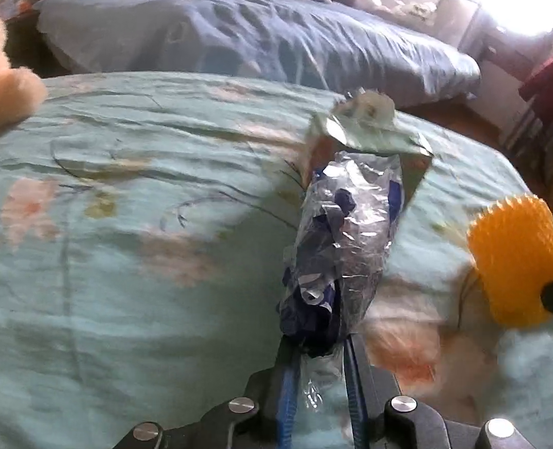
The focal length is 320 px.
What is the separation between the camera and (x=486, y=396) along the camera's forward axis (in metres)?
0.123

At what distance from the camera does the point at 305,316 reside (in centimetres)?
10.5

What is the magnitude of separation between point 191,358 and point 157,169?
132 millimetres

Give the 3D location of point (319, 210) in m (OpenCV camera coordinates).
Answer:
(0.017, -0.006, 0.125)

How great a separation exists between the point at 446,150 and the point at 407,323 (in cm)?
24.9

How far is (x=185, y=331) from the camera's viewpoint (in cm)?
13.1

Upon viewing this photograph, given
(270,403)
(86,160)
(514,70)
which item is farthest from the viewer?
(514,70)

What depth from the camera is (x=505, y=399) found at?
12.1cm

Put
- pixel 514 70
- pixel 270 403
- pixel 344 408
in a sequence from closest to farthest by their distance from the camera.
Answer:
pixel 270 403 < pixel 344 408 < pixel 514 70

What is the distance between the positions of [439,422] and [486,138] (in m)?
2.438

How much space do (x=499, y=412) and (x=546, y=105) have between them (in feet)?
7.295

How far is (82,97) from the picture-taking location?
0.902ft

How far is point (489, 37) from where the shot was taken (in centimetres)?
176.4

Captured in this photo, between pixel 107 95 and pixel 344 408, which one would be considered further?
pixel 107 95

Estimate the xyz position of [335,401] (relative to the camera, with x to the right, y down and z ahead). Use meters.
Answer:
(0.023, 0.074, 0.118)

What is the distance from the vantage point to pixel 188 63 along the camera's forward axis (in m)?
0.370

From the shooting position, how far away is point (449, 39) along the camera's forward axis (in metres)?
1.463

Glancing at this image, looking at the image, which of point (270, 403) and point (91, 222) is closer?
point (270, 403)

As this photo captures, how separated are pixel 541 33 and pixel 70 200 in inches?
110.33

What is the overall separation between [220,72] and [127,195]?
26.7cm

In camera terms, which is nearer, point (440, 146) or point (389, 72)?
point (440, 146)

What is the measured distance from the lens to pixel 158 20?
39.6cm

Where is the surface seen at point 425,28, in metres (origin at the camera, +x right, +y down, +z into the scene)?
(0.828, -1.226, 1.504)
